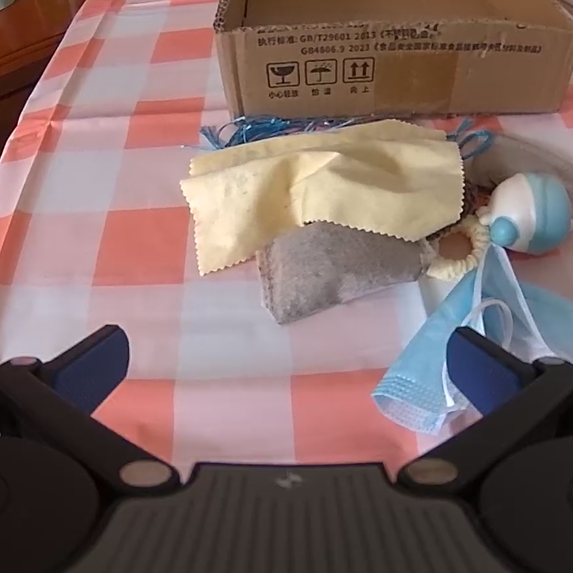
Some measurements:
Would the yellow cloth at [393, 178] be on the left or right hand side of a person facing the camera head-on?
left
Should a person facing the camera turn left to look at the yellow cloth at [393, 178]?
yes
